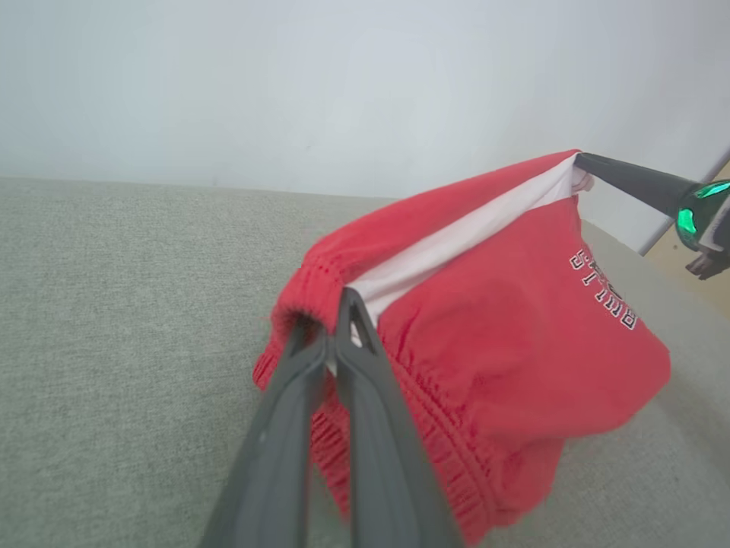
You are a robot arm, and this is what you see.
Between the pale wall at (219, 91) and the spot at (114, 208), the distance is 22.2 centimeters.
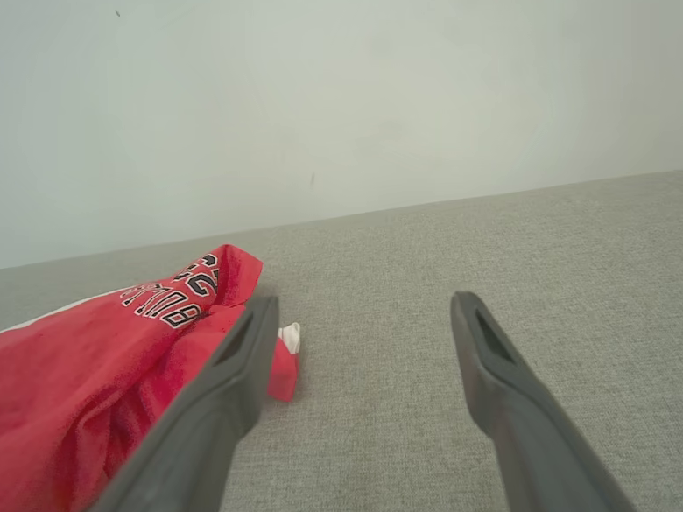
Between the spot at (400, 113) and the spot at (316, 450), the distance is 45.8 centimeters.
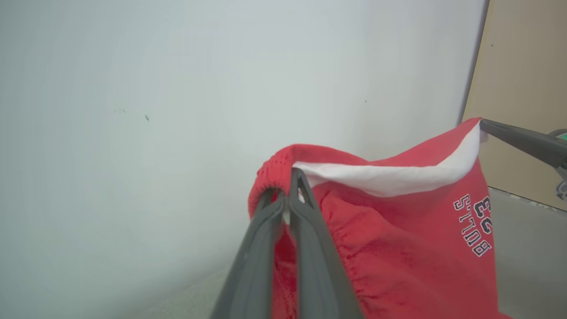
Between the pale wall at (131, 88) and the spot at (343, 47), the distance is 46.8 centimeters.
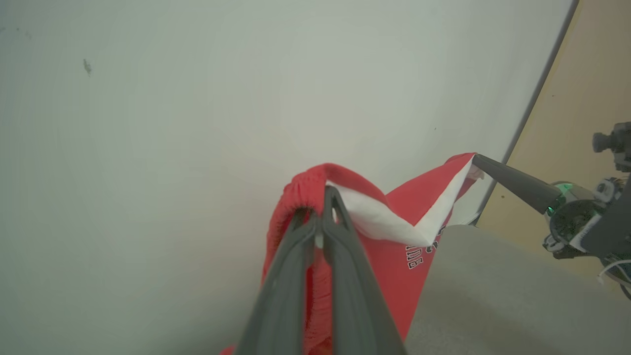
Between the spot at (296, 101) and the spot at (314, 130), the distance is 4.5 centimeters.
